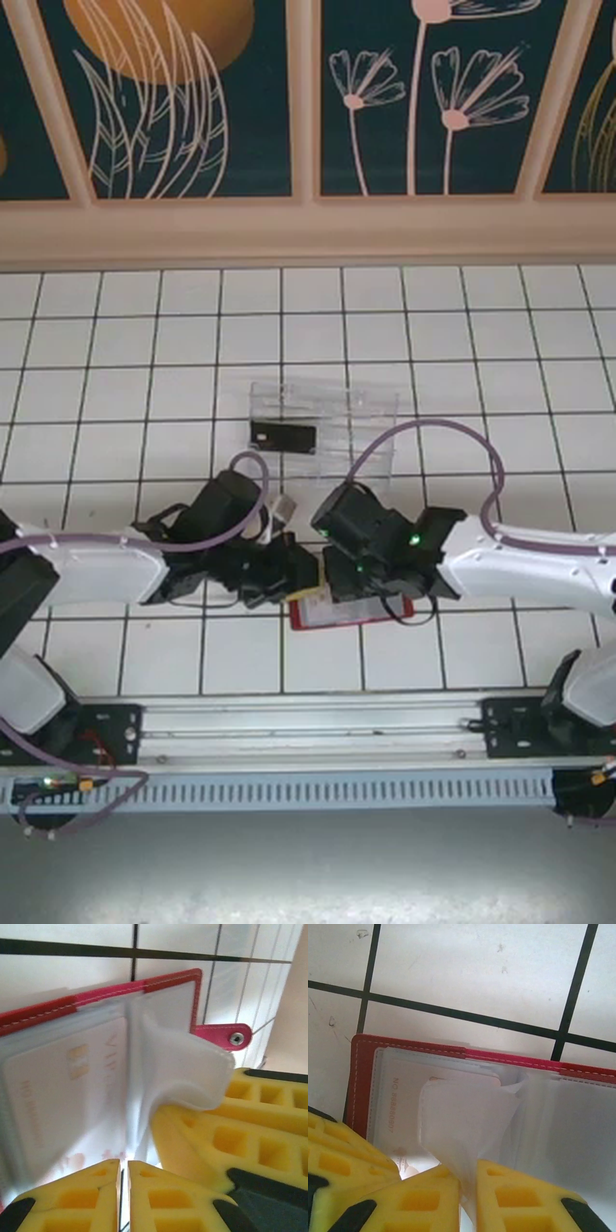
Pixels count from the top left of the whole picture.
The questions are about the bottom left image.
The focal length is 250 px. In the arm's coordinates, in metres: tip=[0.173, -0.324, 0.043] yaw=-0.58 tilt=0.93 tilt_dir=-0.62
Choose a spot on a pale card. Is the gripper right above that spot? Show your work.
Pale card: pixel (64, 1109)
Where the gripper would land: (80, 1145)
Offset right in the image ≈ -0.005 m
Offset up in the image ≈ 0.021 m
Image right, in the arm's axes = (cos(yaw), sin(yaw)) = (cos(-0.58), sin(-0.58)) = (0.836, -0.548)
Image up, in the arm's axes = (-sin(yaw), cos(yaw)) = (0.548, 0.836)
Move = offset right × image right + offset up × image up = -0.005 × (0.836, -0.548) + 0.021 × (0.548, 0.836) = (0.007, 0.020) m
New position = tip + move = (0.173, -0.324) + (0.007, 0.020) = (0.180, -0.304) m
Length of the move = √(0.007² + 0.020²) = 0.021 m
Lined up (within 0.02 m)? 0.021 ≥ 0.02, so no
